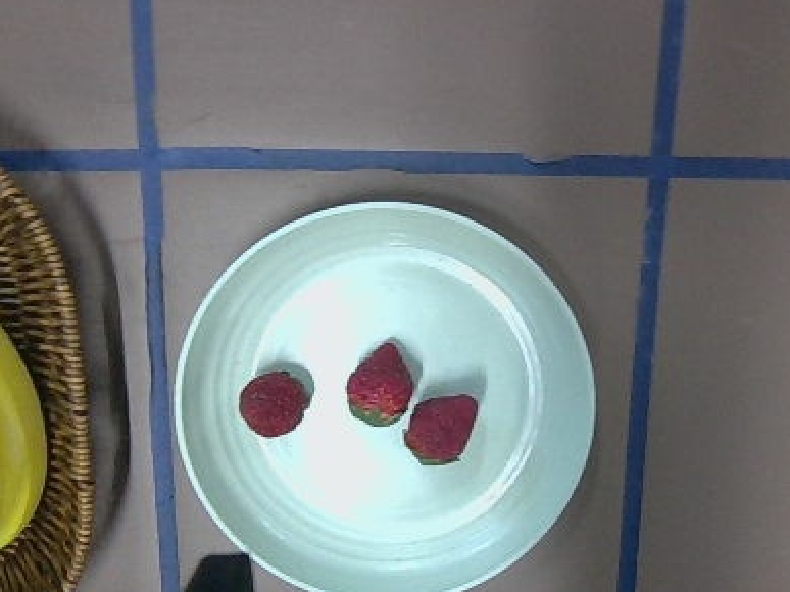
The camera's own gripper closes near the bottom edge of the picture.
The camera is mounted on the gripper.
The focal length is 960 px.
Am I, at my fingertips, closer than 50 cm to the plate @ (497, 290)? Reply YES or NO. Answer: YES
